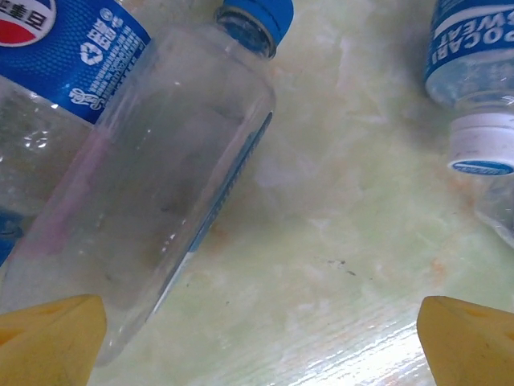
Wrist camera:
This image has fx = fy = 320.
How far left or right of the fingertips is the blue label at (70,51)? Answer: Left: 63 millimeters
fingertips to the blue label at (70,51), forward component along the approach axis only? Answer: 43 millimeters
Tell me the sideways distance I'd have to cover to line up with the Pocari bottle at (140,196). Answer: Left: 41 millimeters
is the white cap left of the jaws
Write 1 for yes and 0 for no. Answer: 0
